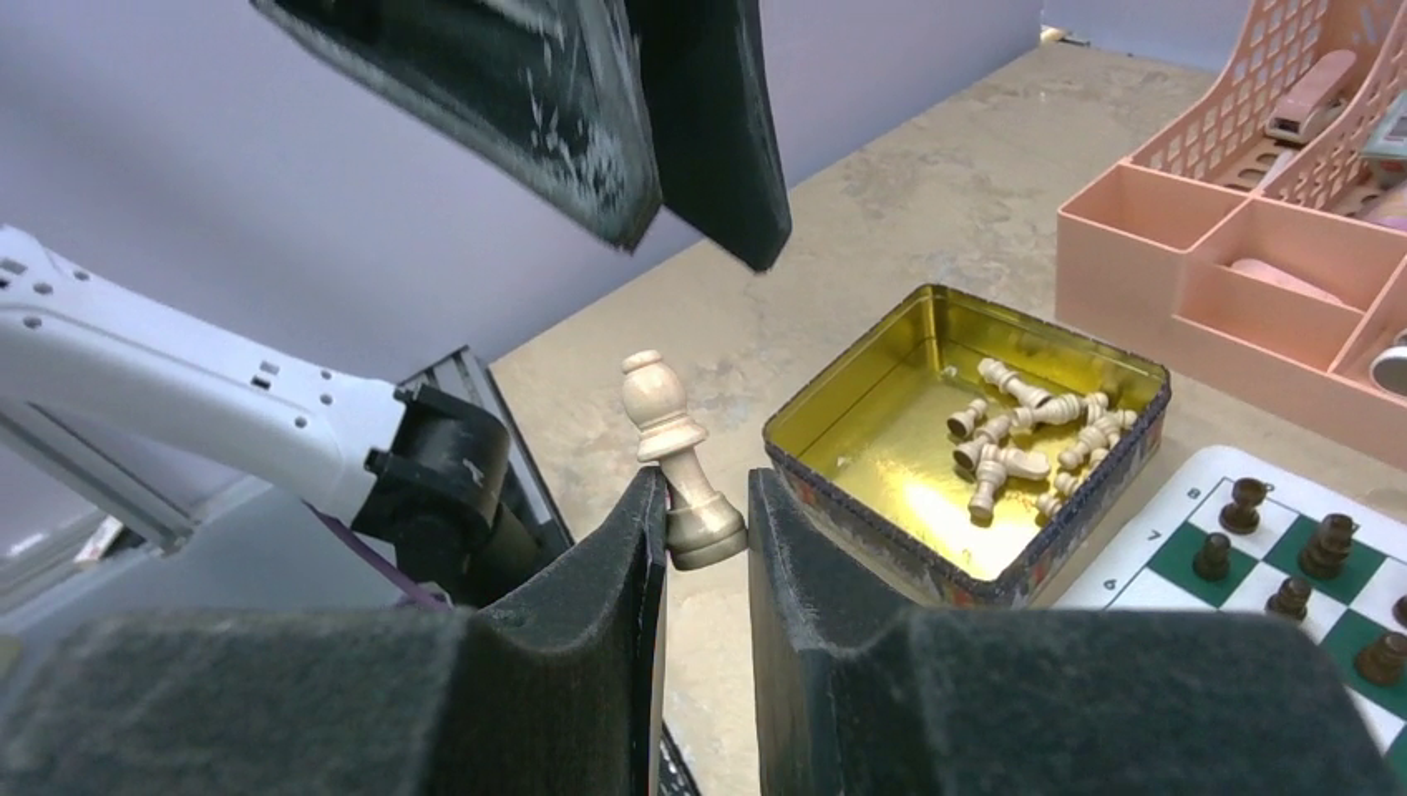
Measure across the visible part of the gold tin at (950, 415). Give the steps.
Actual span ≈ 18.3 cm
Edge pixels: (858, 342), (1092, 528)
Span in pixels = √((1092 − 858)² + (528 − 342)²) = 299 px
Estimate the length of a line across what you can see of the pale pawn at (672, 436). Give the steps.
Actual span ≈ 4.2 cm
Edge pixels: (644, 353), (715, 563)
Span in pixels = √((715 − 644)² + (563 − 353)²) = 222 px
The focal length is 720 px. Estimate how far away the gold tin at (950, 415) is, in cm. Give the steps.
Distance from the camera = focal length × actual span / span in pixels = 720 × 18.3 / 299 = 44.1 cm
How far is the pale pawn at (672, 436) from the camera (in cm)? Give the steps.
Distance from the camera = focal length × actual span / span in pixels = 720 × 4.2 / 222 = 13.6 cm
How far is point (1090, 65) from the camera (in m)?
0.728
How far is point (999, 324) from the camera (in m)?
0.464
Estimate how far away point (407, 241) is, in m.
0.617
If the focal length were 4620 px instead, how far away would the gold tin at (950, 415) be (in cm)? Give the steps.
Distance from the camera = focal length × actual span / span in pixels = 4620 × 18.3 / 299 = 282.8 cm
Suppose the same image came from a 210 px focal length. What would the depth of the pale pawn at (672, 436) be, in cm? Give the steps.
Distance from the camera = focal length × actual span / span in pixels = 210 × 4.2 / 222 = 4.0 cm
